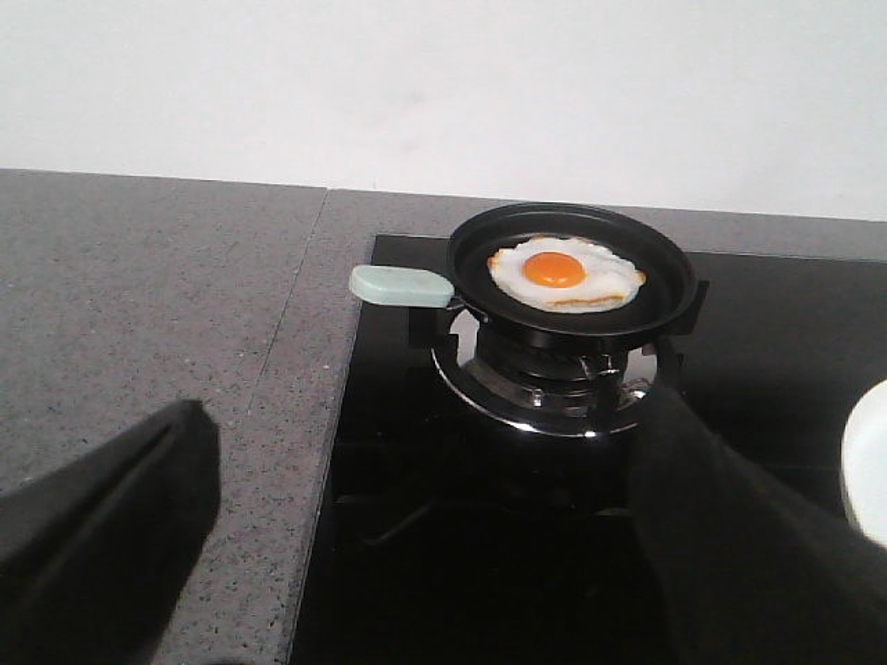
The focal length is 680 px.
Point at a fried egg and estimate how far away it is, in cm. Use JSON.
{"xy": [571, 276], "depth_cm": 45.7}
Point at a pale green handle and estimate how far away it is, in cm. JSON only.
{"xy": [380, 284], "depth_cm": 36.7}
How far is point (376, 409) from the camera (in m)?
0.450
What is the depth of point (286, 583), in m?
0.347
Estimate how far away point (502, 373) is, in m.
0.465
